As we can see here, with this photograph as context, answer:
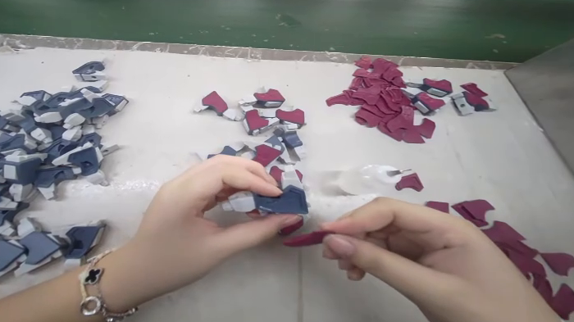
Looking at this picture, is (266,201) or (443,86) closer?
(266,201)

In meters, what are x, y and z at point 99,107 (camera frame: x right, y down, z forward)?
(-0.214, -0.076, 0.250)

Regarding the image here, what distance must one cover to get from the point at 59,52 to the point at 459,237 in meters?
0.494

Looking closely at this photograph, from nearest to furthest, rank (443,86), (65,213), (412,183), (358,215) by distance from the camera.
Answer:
(358,215)
(65,213)
(412,183)
(443,86)

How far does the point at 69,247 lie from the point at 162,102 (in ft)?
0.711

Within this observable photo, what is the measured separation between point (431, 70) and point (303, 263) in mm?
393

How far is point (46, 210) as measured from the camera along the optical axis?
24.6cm

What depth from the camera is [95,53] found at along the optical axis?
0.289 metres

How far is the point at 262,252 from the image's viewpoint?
11.47 inches

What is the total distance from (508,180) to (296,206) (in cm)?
31.9

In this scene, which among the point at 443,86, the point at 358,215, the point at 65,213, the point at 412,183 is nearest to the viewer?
the point at 358,215

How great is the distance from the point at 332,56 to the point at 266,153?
245 millimetres

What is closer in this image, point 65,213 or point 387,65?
point 65,213

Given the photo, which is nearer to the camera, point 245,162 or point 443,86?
point 245,162

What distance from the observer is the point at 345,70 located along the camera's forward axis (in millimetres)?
379

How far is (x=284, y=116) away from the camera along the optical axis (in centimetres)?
32.1

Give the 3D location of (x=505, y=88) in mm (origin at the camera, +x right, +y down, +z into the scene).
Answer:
(321, -150, 441)

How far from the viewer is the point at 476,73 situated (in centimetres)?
43.8

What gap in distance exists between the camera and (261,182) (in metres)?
0.181

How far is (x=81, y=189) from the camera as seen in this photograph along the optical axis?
0.255 meters

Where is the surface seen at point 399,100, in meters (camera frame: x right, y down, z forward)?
(0.151, -0.111, 0.376)

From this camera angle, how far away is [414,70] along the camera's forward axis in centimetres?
41.0

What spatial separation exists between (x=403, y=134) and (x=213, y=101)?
9.83 inches
